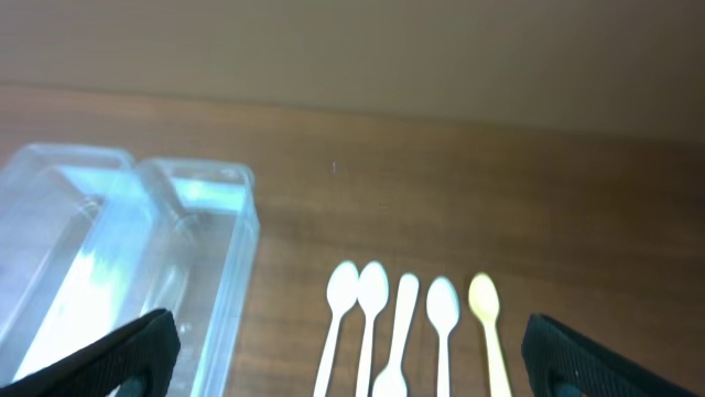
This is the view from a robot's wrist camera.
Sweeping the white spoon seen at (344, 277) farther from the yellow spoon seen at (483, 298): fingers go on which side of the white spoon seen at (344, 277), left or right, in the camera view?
right
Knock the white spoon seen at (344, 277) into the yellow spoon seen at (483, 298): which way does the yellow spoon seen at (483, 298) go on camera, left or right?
right
